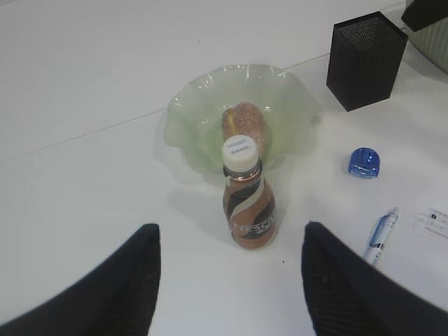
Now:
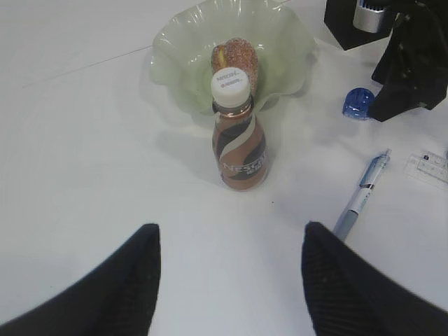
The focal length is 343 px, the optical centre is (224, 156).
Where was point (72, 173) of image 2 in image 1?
[87, 231]
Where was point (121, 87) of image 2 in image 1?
[136, 147]
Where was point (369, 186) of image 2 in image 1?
[379, 245]
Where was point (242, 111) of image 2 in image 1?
[251, 175]
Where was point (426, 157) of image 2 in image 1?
[434, 216]
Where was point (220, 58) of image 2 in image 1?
[229, 121]
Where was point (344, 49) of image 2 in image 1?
[347, 110]
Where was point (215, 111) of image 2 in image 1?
[226, 175]
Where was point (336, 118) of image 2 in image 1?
[342, 177]
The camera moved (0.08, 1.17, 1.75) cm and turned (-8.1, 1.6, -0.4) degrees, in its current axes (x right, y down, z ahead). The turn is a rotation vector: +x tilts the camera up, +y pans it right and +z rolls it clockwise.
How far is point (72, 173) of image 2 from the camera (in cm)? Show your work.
Same point in image 1: (87, 231)
Lens distortion: small
Without the rotation = (87, 231) rotated by (8.1, -1.6, 0.4) degrees = (78, 181)
Disparity in y = 181 - 173 = 8 px, too small to triangulate
Depth ~ 45.0 cm
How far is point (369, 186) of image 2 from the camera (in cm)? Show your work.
Same point in image 1: (379, 245)
Lens distortion: small
Without the rotation = (379, 245) rotated by (8.1, -1.6, 0.4) degrees = (363, 195)
Disparity in y = 195 - 186 = 9 px, too small to triangulate
Depth ~ 38.2 cm
